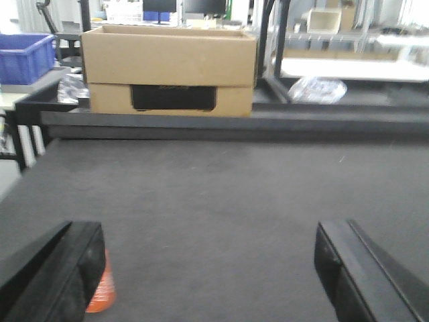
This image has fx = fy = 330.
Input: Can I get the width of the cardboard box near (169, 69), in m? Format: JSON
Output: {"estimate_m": 0.457}
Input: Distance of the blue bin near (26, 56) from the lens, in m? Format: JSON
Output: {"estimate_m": 1.411}
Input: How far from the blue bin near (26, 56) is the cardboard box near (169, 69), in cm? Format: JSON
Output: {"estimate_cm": 86.4}
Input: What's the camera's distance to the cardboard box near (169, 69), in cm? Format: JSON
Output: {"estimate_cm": 88.8}
